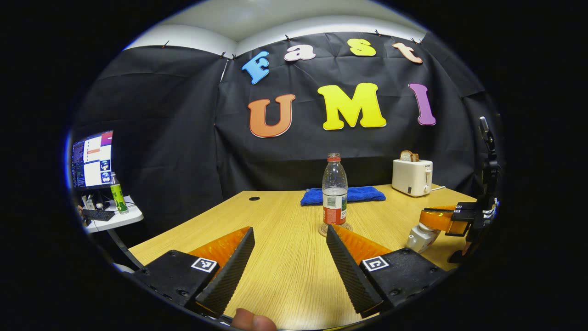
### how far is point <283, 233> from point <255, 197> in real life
35.3 cm

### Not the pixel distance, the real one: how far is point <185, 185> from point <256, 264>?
66.0 cm

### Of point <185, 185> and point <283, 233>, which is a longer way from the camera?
point <185, 185>

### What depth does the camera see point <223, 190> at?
83.6 cm

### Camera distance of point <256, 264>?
21.9 cm

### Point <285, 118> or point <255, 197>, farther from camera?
point <285, 118>

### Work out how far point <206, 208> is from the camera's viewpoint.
72.3 cm

